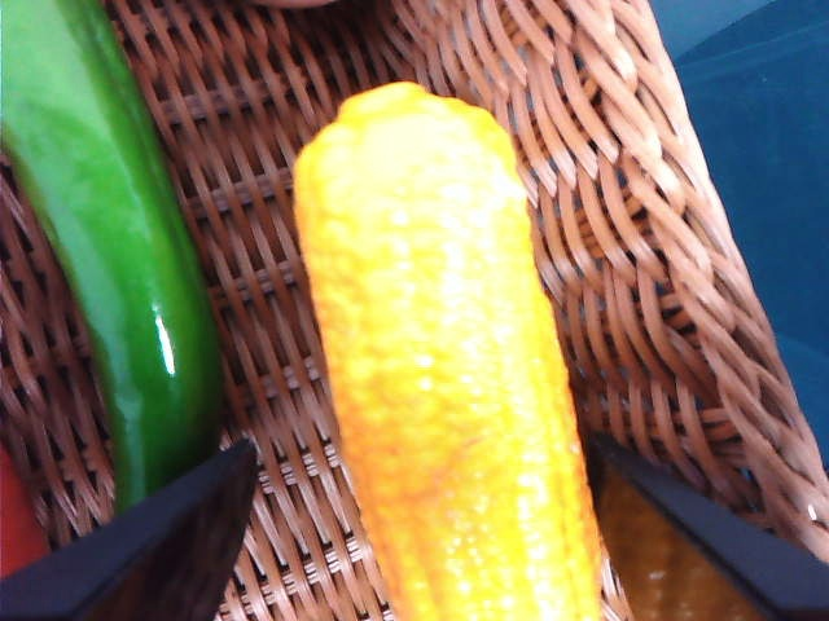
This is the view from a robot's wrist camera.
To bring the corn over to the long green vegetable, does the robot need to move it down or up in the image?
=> up
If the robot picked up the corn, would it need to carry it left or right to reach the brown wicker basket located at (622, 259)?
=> right
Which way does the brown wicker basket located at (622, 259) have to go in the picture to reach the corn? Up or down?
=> down
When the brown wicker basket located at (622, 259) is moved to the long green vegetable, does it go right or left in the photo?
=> left
